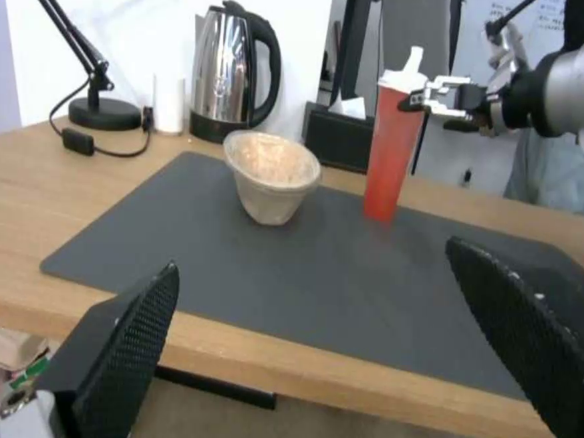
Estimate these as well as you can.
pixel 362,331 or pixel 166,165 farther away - Pixel 166,165.
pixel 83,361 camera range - 0.072 metres.
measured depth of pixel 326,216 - 0.548 metres.
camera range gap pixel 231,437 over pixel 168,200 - 0.592 metres.
